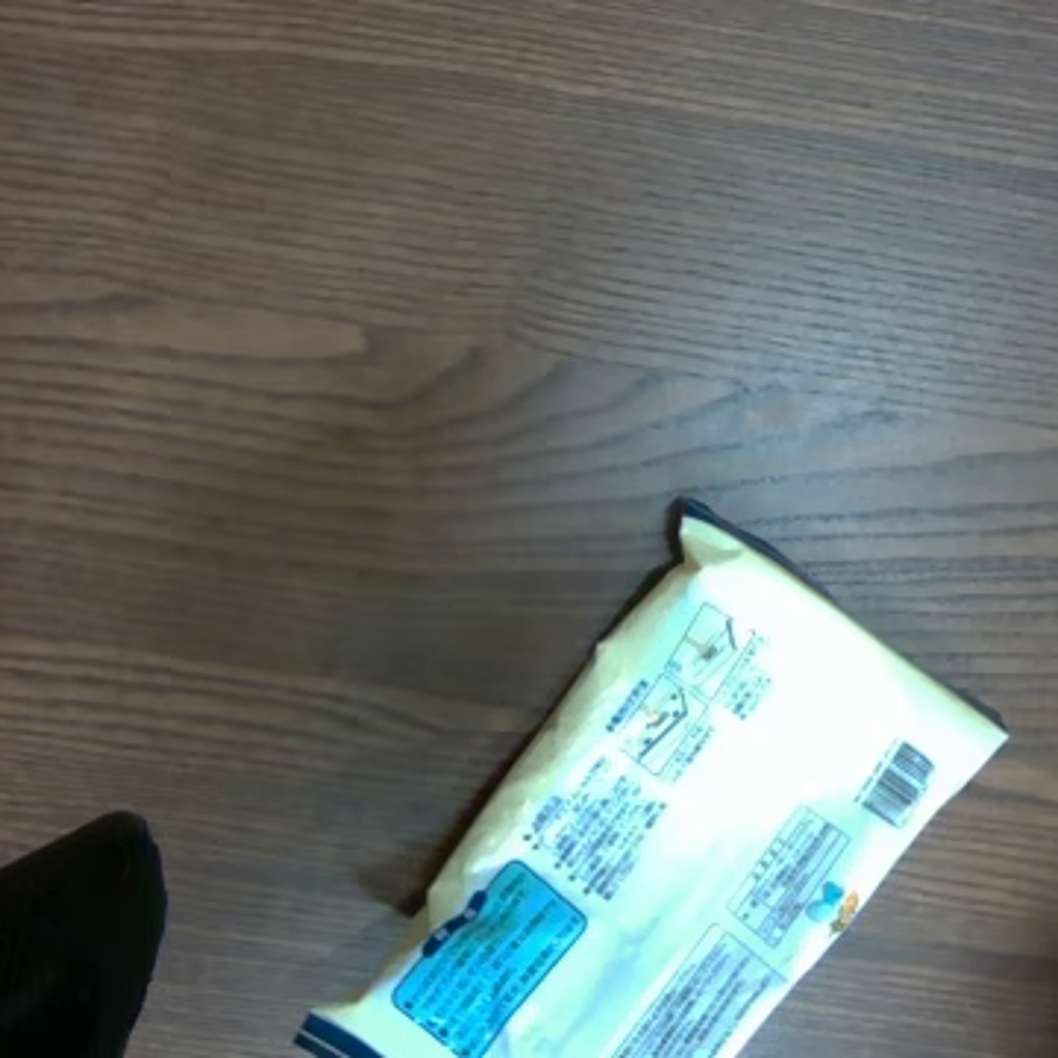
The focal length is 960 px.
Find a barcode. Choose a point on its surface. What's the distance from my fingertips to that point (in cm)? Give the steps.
Where the fingertips would meet: at (634, 870), depth ~ 9.5 cm
Barcode: at (897, 789), depth ~ 30.9 cm
Ahead = object depth - fingertip depth = 30.9 - 9.5 = 21.4 cm
Right of the fingertips ~ 8.3 cm
Down from the fingertips ~ 5.0 cm
Total distance = sqrt(ahead**2 + right**2 + down**2) = sqrt(21.4**2 + 8.3**2 + 5.0**2) = 23.5 cm
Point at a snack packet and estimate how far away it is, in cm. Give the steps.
Location: (742, 765)
Edges: (505, 776), (791, 987)
Size in pixels = sqrt((791 - 505)**2 + (987 - 776)**2) = 355 px
Real size ~ 11.6 cm
Distance from the camera = focal length * real size / size in pixels = 960 * 11.6 / 355 = 31.4 cm
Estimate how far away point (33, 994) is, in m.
0.07
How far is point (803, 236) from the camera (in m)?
0.34
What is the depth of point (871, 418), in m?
0.34
